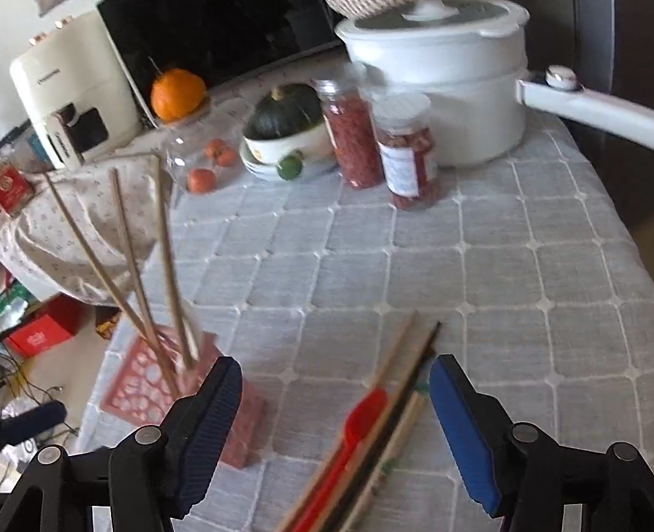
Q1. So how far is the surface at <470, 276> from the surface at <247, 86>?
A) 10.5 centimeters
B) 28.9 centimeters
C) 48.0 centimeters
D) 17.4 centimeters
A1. C

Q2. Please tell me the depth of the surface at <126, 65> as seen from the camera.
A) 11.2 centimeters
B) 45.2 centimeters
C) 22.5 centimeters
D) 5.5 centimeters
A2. B

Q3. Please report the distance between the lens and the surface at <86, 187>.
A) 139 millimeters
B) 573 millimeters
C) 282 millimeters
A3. B

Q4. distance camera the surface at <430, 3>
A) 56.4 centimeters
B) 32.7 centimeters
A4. B

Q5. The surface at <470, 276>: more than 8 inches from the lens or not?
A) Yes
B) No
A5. A

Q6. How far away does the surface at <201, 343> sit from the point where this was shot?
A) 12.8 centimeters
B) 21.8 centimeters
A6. B

